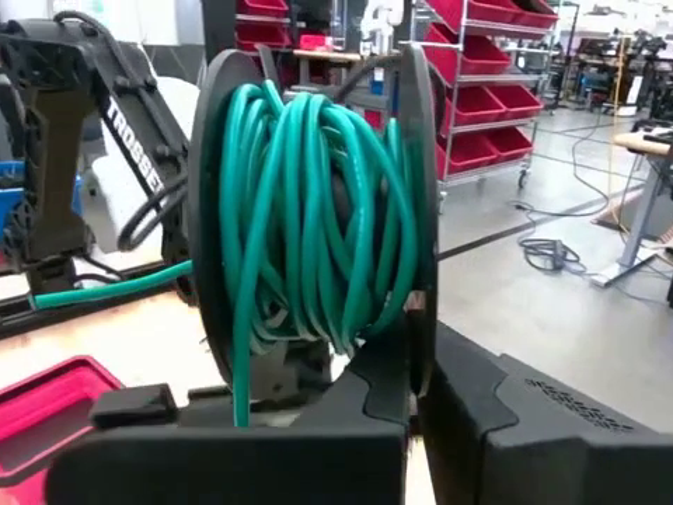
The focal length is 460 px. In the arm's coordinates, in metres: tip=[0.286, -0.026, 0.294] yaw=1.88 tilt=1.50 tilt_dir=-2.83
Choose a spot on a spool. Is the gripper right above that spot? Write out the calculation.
Spool: pixel (232, 72)
Spot straight below the gripper: (413, 332)
Error right in the image ≈ -0.039 m
Error up in the image ≈ 0.015 m
Image right, in the arm's axes = (cos(yaw), sin(yaw)) = (cos(1.88), sin(1.88)) = (-0.304, 0.953)
Image up, in the arm's axes = (-sin(yaw), cos(yaw)) = (-0.953, -0.304)
Move = error right × image right + error up × image up = -0.039 × (-0.304, 0.953) + 0.015 × (-0.953, -0.304) = (-0.002, -0.042) m
New position = tip + move = (0.286, -0.026) + (-0.002, -0.042) = (0.284, -0.068) m
Length of the move = √((-0.002)² + (-0.042)²) = 0.042 m
Lined up (within 0.02 m)? 0.042 ≥ 0.02, so no
